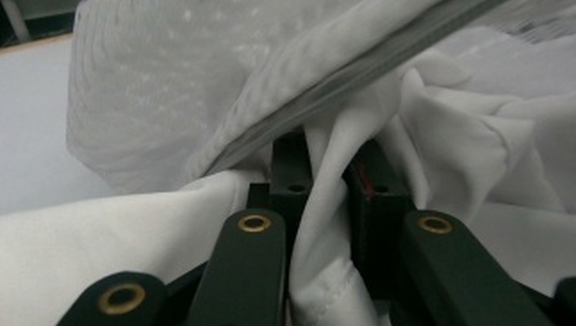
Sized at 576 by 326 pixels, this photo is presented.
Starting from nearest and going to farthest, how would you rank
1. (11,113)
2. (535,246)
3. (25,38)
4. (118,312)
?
(118,312)
(535,246)
(11,113)
(25,38)

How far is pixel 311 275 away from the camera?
7.5cm

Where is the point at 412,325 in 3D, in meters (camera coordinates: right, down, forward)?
(0.022, 0.029, 0.071)

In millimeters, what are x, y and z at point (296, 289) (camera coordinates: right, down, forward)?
(2, 24, 73)

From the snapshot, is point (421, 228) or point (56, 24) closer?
point (421, 228)

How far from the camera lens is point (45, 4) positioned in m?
1.327

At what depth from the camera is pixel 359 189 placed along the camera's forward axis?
81 millimetres

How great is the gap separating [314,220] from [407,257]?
0.019 metres

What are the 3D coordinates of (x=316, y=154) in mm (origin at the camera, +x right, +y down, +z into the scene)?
(7, -2, 91)

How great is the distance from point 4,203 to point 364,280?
194mm

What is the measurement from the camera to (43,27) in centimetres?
137.0

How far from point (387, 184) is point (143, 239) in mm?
70

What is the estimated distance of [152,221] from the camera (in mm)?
110

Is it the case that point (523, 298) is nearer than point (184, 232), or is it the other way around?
point (523, 298)

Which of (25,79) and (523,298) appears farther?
(25,79)

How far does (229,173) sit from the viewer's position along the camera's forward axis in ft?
0.376

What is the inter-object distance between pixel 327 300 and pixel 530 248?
122 mm

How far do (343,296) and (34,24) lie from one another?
1.652 meters

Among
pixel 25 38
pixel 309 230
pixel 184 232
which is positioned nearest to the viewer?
pixel 309 230

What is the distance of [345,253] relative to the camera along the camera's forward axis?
8.2 cm

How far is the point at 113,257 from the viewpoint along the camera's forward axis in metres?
0.111

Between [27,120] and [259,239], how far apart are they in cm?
24.0

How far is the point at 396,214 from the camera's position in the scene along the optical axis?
78mm
